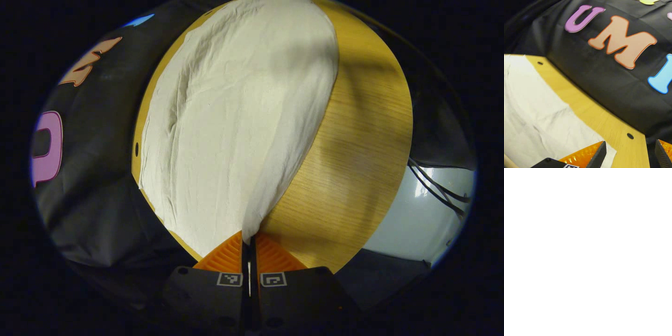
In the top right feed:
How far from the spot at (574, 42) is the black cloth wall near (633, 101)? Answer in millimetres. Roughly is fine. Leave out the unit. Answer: 633
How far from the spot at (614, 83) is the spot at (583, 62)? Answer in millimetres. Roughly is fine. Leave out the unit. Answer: 273
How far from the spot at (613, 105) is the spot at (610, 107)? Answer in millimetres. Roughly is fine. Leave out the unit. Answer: 33
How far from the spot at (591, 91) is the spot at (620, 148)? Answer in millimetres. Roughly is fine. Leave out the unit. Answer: 464
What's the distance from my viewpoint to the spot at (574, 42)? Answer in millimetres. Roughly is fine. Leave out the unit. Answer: 718
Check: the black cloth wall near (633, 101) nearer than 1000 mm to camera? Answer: Yes.
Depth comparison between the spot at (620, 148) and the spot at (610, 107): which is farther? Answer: spot at (610, 107)
